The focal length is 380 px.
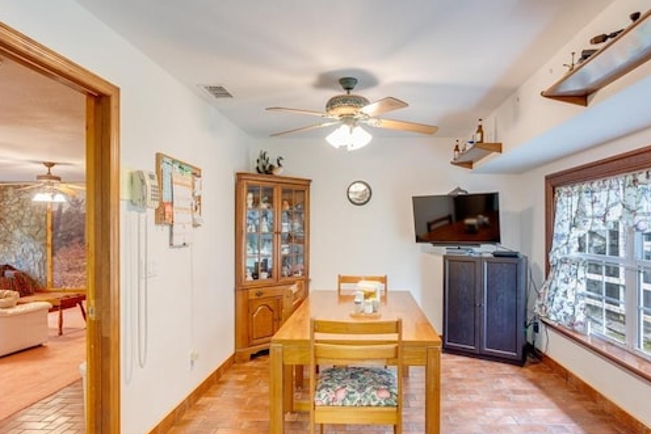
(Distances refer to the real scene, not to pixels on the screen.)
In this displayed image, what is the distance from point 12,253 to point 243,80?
7536mm

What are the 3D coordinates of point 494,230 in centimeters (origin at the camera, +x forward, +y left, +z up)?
(395, -182, -15)

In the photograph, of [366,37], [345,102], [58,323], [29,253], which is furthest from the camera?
[29,253]

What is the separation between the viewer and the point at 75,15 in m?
1.99

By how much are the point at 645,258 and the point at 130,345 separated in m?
3.41

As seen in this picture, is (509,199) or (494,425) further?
(509,199)

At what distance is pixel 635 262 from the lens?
2.57m

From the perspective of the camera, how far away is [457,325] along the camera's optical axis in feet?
12.9

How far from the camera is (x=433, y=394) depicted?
195 centimetres

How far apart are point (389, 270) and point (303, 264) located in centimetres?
104

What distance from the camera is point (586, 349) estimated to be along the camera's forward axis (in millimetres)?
2872

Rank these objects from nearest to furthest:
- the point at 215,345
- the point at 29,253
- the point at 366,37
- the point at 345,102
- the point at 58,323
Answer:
the point at 366,37 < the point at 345,102 < the point at 215,345 < the point at 58,323 < the point at 29,253

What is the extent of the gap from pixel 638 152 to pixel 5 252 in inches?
389

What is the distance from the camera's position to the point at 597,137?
254 centimetres

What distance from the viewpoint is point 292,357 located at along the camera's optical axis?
204 centimetres

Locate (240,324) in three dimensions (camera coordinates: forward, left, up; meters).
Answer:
(3.96, 0.86, -1.12)

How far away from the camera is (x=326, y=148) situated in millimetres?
4695

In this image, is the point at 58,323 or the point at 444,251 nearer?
the point at 444,251

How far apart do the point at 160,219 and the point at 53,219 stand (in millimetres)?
6628

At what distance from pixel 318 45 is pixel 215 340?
262 centimetres

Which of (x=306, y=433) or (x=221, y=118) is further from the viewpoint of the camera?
(x=221, y=118)

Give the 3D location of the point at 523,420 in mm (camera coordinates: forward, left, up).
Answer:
(2528, -1409, -1448)

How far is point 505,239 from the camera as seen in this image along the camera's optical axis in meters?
4.32
